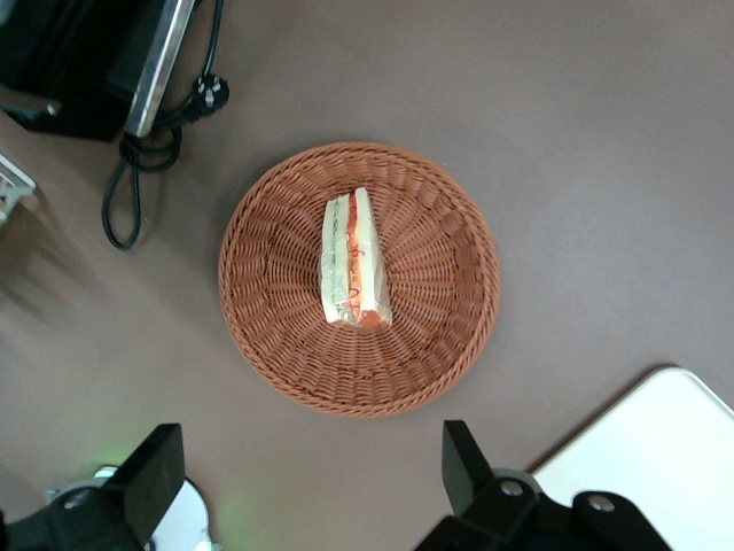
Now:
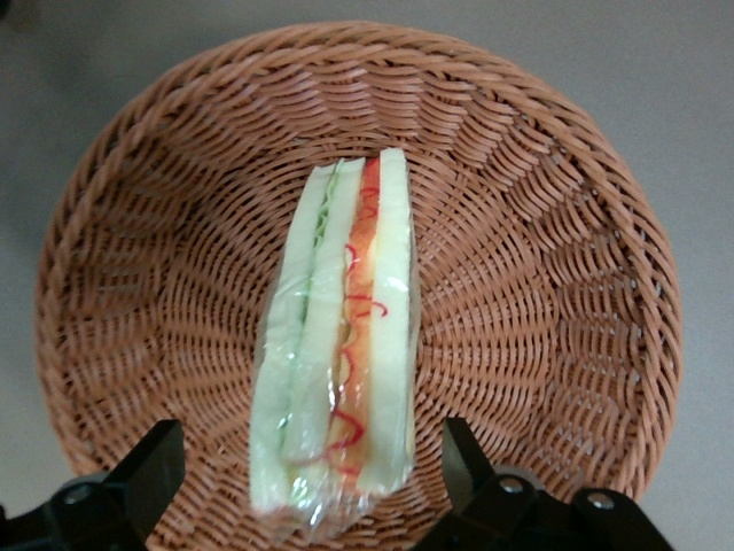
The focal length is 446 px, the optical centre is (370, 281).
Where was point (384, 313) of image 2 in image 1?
[363, 254]
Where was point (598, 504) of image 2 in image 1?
on the gripper
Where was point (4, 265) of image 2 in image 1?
[187, 272]
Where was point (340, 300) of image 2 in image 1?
[346, 252]
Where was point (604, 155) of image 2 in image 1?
[443, 178]
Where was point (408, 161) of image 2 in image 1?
[369, 191]
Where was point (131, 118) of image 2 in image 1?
[251, 196]
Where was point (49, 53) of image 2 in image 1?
[199, 169]
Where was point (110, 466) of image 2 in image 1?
[258, 351]
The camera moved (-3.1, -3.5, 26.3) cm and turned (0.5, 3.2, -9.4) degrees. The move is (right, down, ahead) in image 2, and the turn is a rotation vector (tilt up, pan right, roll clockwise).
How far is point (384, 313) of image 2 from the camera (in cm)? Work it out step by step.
Match in image 1: (363, 254)
Lens distortion: small
Without the rotation = (363, 254) rotated by (-0.5, -3.2, 9.4) degrees = (342, 255)
Shift in y = 255 - 313 = -58 px
Pixels from centre = 255 - 281 = -26 px
Depth = (focal length · move down - pixels from centre · move ahead) / shift = (446 · (-3.5) - (-26) · 26.3) / (-58) = (-1561 - (-683.8)) / (-58) = -877.2 / (-58) = 15.1 cm
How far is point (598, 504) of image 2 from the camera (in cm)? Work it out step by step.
Match in image 1: it moves with the camera, so can't triangulate
Estimated depth ≈ 9.8 cm
